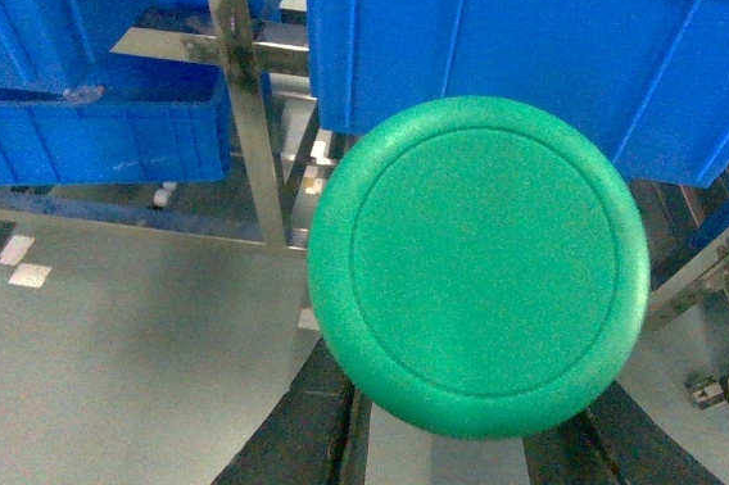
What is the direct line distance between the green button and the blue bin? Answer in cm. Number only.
28.9
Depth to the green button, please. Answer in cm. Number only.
6.5
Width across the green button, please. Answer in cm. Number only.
4.2
